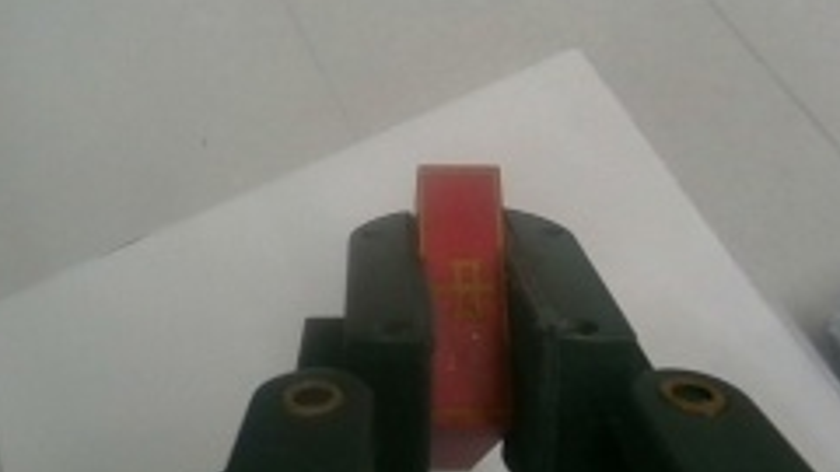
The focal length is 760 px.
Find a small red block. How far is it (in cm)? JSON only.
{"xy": [460, 316], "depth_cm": 9.3}
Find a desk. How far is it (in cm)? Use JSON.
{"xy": [782, 8], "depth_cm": 17.8}
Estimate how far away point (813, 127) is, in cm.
16.4
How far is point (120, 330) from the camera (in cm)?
15.9
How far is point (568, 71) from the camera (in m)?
0.175
